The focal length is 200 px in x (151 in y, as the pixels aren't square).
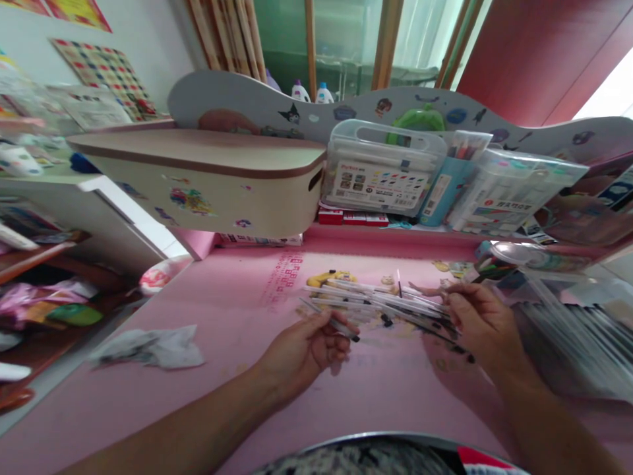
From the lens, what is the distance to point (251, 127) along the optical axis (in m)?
0.35

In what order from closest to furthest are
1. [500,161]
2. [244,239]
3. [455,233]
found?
[500,161] < [455,233] < [244,239]

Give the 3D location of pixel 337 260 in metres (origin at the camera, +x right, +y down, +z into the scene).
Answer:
(0.050, 0.067, 0.461)

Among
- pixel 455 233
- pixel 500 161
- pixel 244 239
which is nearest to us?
pixel 500 161

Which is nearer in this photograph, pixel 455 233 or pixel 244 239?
pixel 455 233

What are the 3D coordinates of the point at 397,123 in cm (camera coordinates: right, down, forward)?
(12.0, -22.7, 28.2)

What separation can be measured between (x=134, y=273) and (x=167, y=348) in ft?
4.27

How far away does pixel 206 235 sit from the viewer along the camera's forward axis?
0.48 meters

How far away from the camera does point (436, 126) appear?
0.27 m

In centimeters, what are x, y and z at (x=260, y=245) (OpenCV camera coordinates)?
(-12.3, 2.5, 51.6)

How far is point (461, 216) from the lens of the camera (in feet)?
0.92

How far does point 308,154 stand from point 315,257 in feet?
0.96

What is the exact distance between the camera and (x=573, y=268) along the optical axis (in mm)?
292

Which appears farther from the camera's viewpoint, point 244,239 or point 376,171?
point 244,239

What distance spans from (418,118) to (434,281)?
386 mm

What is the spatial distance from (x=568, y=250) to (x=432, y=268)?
0.803 feet

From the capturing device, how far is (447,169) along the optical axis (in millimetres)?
257

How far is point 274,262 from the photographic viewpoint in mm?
471

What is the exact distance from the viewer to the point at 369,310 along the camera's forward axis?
0.34 metres

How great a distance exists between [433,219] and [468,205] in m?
0.07

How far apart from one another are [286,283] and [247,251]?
0.491 feet

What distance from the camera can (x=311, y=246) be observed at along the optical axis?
507 mm
